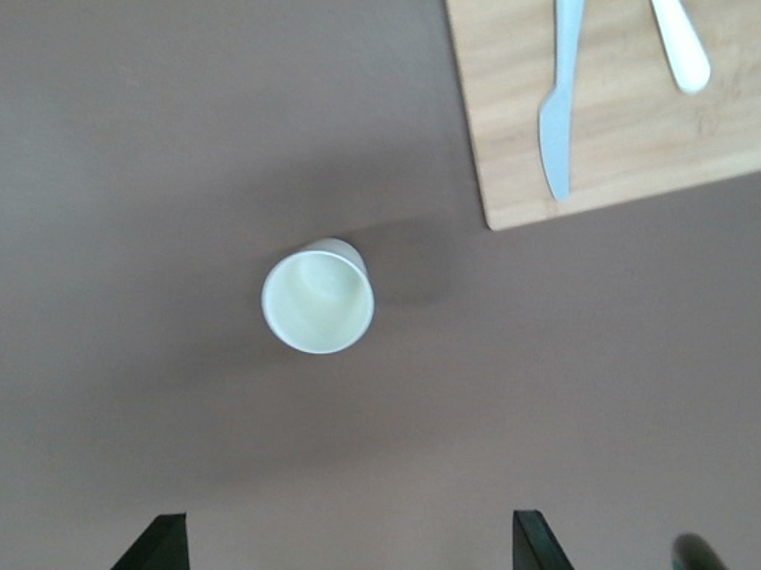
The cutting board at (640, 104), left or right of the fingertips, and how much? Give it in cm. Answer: right by 19.9 cm
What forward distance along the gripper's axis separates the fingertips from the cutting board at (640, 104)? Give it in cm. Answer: approx. 25.7 cm
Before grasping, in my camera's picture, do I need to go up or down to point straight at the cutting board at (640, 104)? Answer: up
